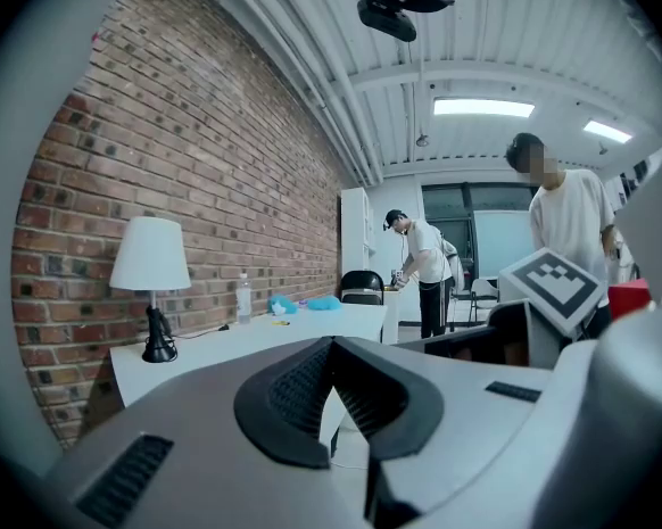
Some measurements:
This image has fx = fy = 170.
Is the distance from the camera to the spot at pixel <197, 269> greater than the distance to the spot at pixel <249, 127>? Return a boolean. False
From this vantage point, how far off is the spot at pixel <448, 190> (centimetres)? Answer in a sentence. The spot at pixel <448, 190> sits about 269.5cm away.
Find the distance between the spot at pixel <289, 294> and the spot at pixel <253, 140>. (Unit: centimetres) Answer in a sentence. I'd say 94.0cm.
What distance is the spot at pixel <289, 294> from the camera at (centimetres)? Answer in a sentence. It's roughly 109.1cm from the lens.
